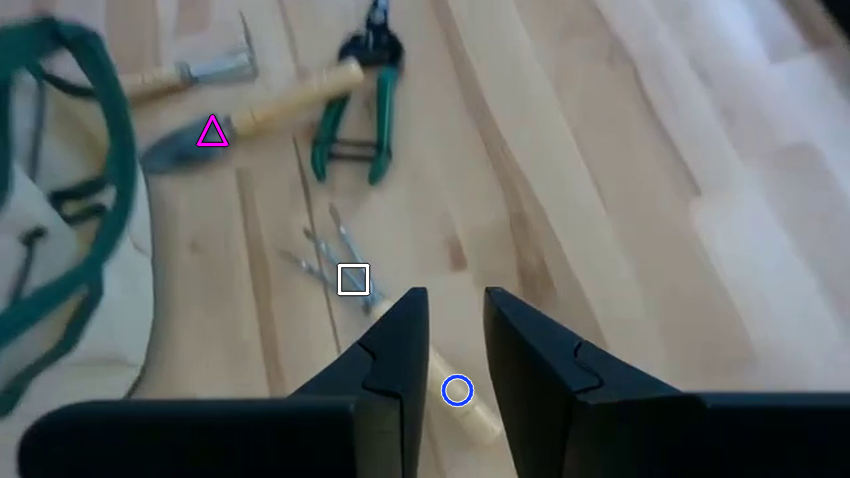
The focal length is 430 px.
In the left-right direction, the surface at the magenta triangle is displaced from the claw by 15 centimeters left.
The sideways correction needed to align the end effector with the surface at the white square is 5 centimeters left.
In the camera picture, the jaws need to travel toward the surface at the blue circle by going down.
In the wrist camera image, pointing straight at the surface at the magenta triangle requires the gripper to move up.
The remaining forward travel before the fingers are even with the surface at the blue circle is 9 centimeters.
